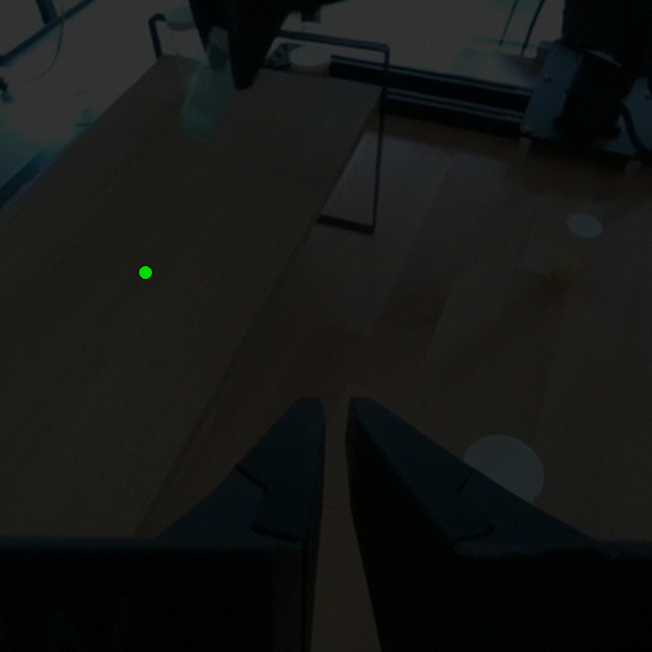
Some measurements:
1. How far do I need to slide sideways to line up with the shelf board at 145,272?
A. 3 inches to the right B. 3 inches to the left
B.
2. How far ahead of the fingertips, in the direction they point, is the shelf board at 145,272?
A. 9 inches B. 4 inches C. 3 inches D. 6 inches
A.
